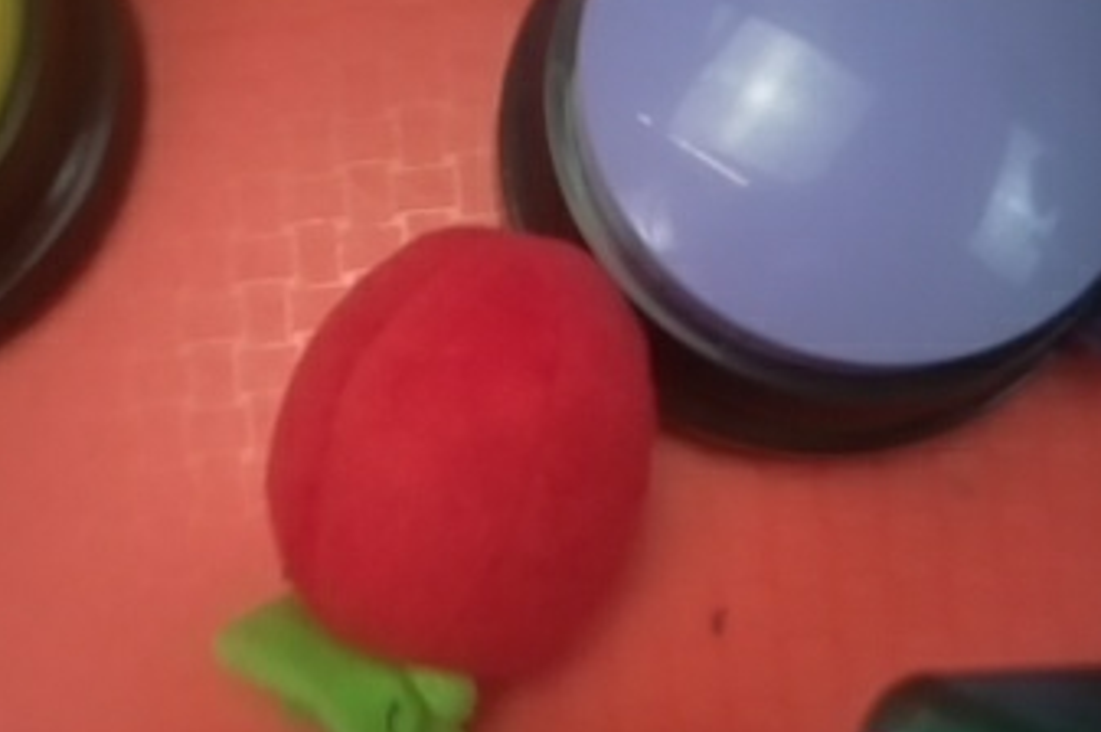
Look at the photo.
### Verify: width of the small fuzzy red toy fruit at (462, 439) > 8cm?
No.

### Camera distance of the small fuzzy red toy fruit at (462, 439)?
I'd estimate 11.7cm.

